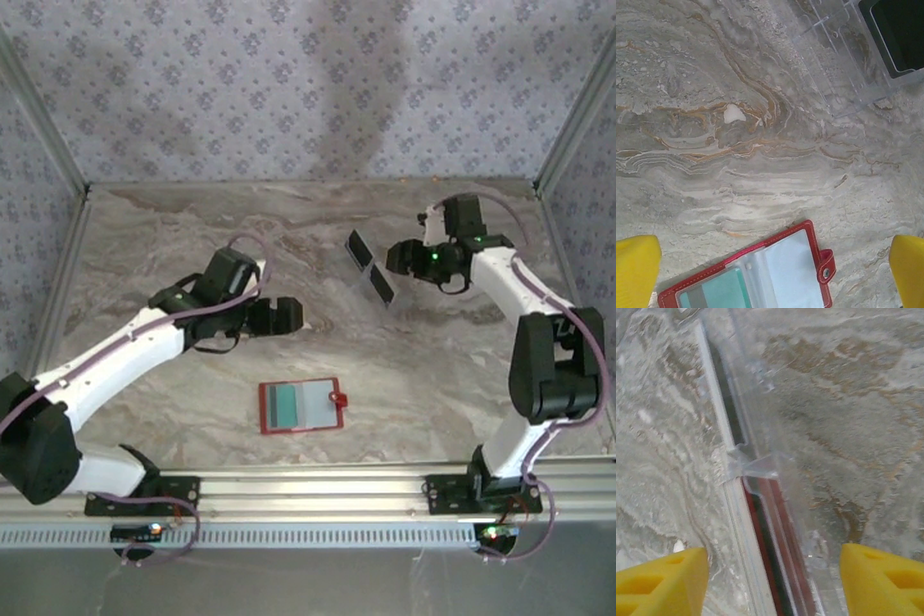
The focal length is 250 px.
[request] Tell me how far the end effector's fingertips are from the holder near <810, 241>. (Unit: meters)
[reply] The holder near <810, 241> is located 0.189 metres from the end effector's fingertips.
